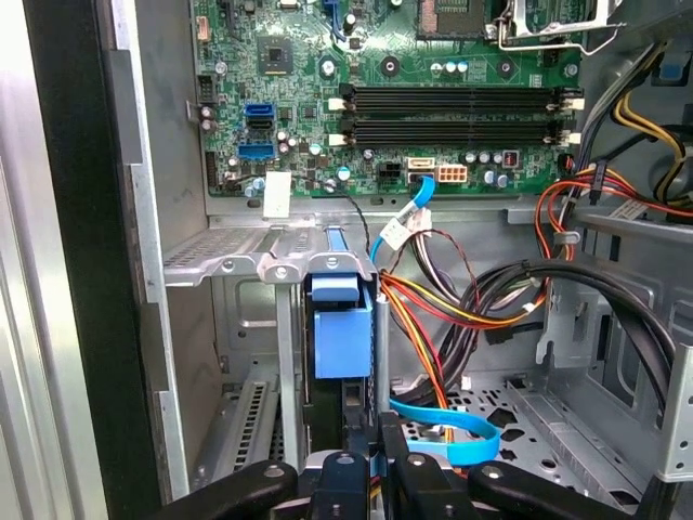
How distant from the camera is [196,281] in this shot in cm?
15.1

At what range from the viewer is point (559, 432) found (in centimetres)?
28.1

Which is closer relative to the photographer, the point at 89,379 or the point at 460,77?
the point at 89,379

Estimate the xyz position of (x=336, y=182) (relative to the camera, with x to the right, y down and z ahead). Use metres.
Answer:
(-0.007, -0.055, 0.283)

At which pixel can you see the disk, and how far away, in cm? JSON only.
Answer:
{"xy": [341, 337], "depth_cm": 15.8}

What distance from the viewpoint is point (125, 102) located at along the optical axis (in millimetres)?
126

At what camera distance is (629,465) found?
0.244m

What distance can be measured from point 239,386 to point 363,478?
9.13 inches

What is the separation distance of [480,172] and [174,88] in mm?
194

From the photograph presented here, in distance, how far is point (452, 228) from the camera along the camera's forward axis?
0.307 meters

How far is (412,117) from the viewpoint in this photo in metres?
0.276

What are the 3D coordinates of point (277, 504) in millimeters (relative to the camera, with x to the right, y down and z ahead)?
(-16, 57, 101)

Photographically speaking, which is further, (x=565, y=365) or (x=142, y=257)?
(x=565, y=365)

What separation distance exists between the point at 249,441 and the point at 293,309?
12.3 cm

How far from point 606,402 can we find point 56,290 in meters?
0.294

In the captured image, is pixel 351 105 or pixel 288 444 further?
pixel 351 105

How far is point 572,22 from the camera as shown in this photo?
26.9 centimetres

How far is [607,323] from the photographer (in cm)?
32.4
